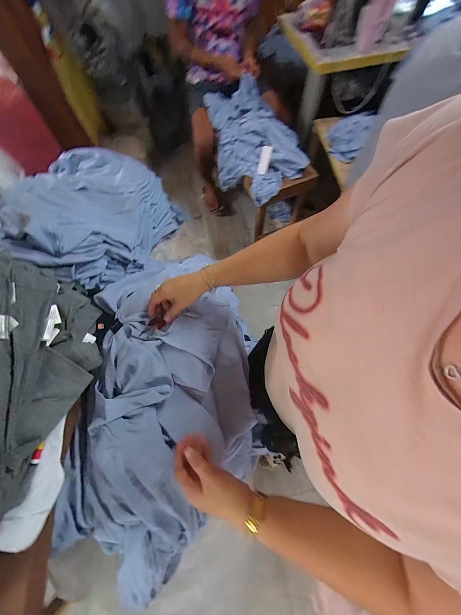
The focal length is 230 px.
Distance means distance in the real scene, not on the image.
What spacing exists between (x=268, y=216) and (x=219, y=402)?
1.506m

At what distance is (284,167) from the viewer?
1156 millimetres

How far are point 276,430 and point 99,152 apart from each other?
1.109m

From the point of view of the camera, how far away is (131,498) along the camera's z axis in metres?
0.373

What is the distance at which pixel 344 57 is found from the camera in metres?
1.128

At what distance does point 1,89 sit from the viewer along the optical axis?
3.859 feet

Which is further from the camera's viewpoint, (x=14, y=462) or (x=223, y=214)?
(x=223, y=214)

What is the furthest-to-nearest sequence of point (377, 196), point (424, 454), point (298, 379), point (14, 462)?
point (14, 462)
point (298, 379)
point (377, 196)
point (424, 454)

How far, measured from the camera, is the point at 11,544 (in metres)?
0.340

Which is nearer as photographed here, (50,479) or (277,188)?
(50,479)

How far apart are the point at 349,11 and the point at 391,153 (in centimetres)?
157.7

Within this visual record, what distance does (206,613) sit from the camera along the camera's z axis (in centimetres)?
43.1

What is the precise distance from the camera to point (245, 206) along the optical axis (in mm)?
1744

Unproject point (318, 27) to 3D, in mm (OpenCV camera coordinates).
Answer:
(445, -1413, 1181)

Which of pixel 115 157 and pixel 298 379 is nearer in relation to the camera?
pixel 298 379

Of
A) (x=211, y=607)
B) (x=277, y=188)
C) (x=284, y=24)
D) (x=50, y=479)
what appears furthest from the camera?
(x=284, y=24)

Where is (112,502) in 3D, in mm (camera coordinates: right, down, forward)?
(-192, 316, 380)

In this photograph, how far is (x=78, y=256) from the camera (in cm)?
55.4

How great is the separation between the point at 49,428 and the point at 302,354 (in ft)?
1.382

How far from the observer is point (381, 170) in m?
0.196

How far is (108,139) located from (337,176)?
1.615 meters

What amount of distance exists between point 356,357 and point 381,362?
18 mm

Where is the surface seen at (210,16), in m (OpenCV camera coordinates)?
(-0.092, -1.373, 1.103)
